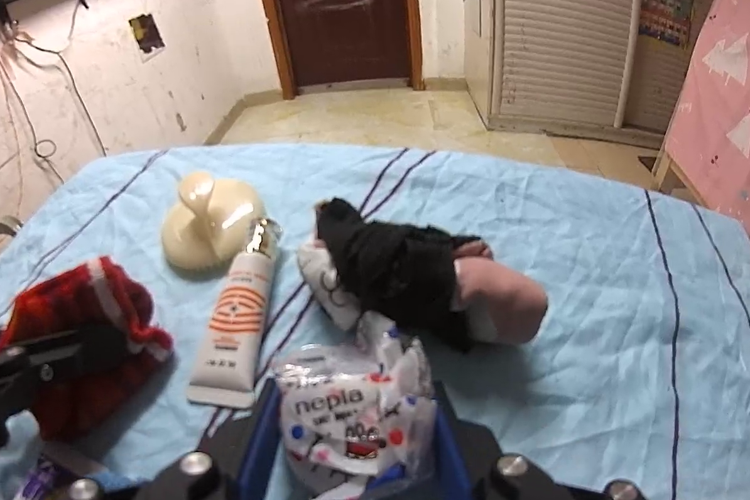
Quick check: width of the white plastic wrapper near (358,410)? Answer in centimeters.
Answer: 4.4
Estimate the distance between the camera and the white plastic wrapper near (358,410). Answer in centimeters.
Answer: 10.1
What's the depth of the cloth near (96,291) in this frame? Answer in centimeters.
Answer: 12.5
